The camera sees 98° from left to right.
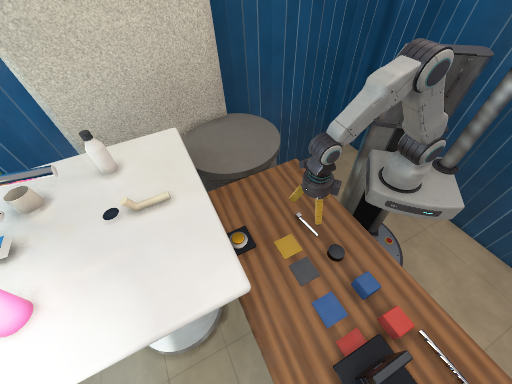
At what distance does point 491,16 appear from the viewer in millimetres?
1166

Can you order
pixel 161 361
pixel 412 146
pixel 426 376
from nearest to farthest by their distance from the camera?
pixel 426 376, pixel 412 146, pixel 161 361

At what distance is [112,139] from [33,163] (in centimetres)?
48.3

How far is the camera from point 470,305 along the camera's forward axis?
4.463 feet

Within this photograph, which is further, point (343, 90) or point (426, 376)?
point (343, 90)

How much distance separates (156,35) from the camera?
3.160 feet

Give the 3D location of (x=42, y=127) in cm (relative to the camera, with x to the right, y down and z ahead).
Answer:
(-108.3, -32.7, 113.0)

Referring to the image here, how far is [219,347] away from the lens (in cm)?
127.6

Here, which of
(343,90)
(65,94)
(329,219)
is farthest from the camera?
(343,90)

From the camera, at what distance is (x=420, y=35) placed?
1478mm

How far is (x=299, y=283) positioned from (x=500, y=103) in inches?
32.46

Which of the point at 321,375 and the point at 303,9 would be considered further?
the point at 303,9

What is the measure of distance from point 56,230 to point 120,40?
0.783 m

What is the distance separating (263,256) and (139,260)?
0.387 meters

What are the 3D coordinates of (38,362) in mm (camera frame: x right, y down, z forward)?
(-464, 364, 475)

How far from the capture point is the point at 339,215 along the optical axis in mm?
878

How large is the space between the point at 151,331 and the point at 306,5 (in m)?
1.710

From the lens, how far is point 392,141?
3.104ft

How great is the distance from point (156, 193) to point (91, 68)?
25.56 inches

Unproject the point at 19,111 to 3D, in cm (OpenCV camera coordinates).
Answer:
(-111.4, -37.9, 104.9)

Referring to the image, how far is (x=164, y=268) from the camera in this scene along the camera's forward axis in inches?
23.61

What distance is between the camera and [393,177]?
81.6 cm
